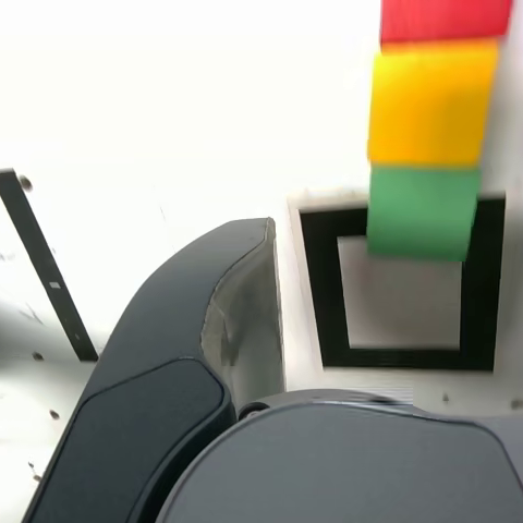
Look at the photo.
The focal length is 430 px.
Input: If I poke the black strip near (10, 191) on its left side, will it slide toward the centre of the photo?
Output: Yes
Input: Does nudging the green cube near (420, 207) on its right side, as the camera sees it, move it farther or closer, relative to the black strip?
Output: Closer
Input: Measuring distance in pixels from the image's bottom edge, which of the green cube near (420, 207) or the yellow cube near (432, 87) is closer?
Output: The green cube
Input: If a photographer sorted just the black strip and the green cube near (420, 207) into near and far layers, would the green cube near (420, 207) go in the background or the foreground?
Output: The foreground
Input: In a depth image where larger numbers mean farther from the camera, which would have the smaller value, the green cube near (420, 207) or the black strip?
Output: The green cube
